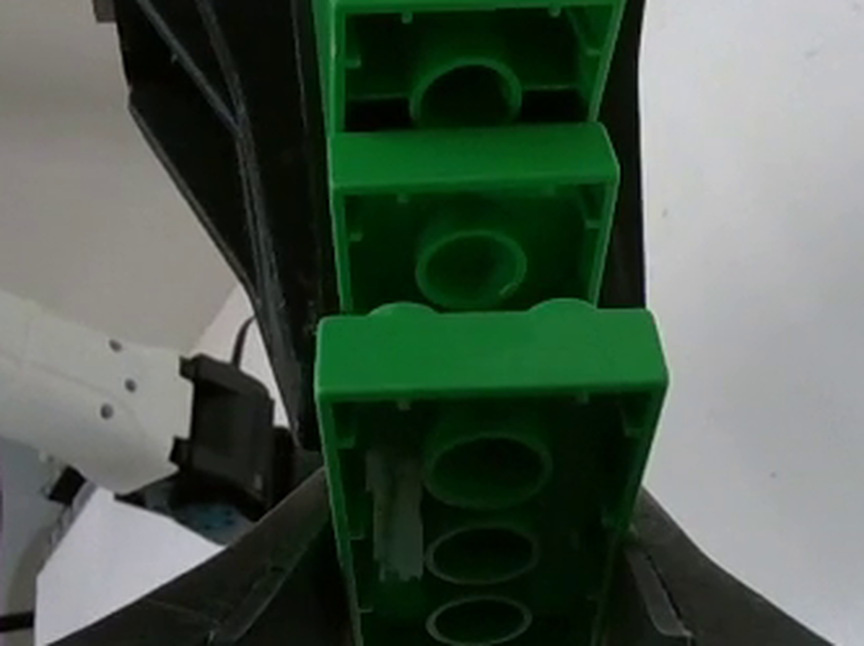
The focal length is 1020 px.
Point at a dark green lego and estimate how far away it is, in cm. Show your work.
Pixel: (486, 437)
Edges: (333, 501), (637, 491)
Apparent span = √((637 - 333)² + (501 - 491)²) = 304 px
True span ≈ 3.2 cm
Distance from the camera = focal length × true span / apparent span = 1020 × 3.2 / 304 = 10.7 cm
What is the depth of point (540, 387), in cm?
9.1
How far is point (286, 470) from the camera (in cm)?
57.8
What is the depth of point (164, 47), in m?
0.162
